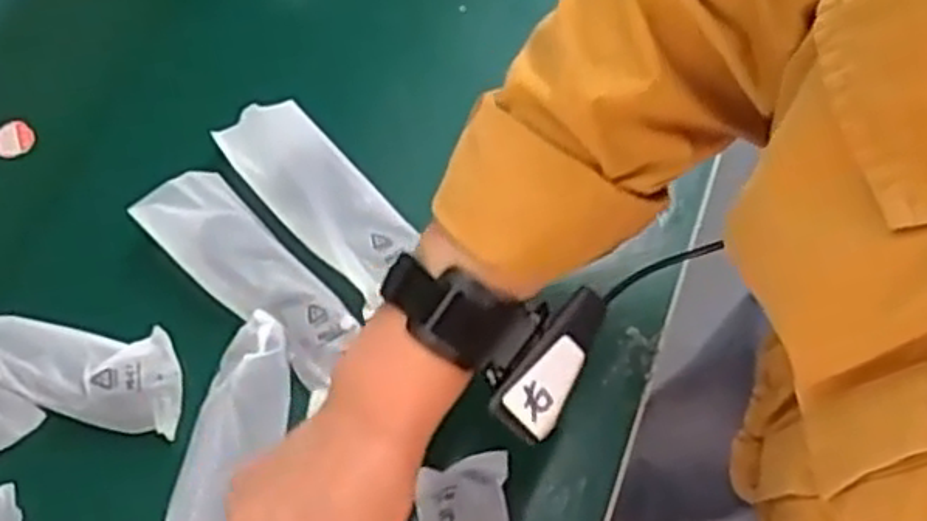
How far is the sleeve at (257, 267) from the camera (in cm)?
54.0
